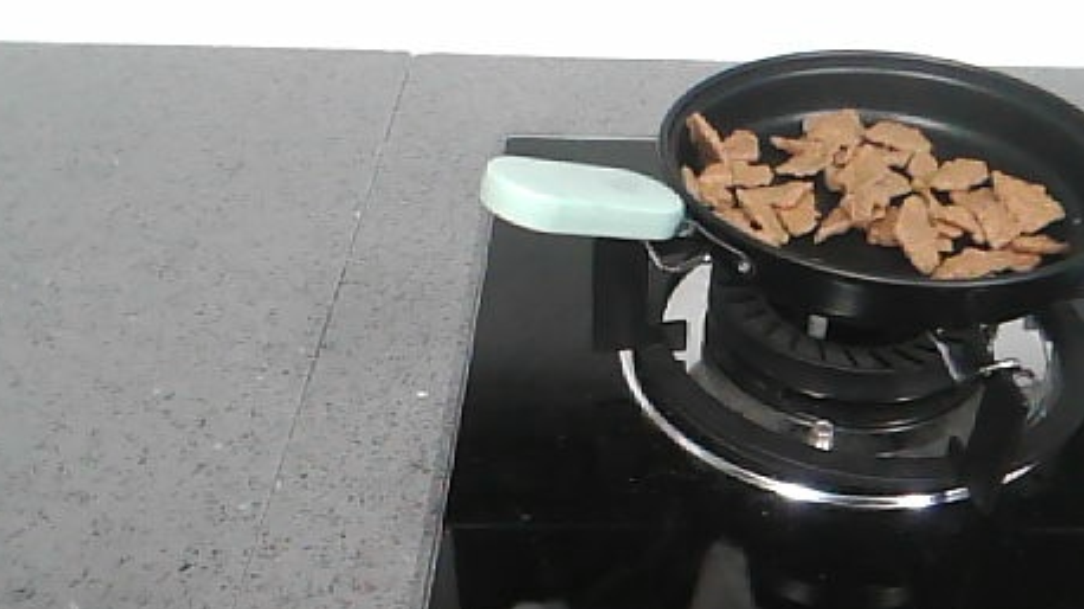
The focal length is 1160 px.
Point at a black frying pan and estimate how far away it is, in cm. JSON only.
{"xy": [1078, 261], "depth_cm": 35.4}
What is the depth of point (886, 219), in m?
0.404
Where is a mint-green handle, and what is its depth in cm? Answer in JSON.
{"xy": [583, 195], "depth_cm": 32.5}
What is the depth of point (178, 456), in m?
0.414
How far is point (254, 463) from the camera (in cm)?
41.2
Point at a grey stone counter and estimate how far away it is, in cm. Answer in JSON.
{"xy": [152, 453], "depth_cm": 41.5}
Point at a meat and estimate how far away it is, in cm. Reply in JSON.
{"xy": [886, 171], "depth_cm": 42.2}
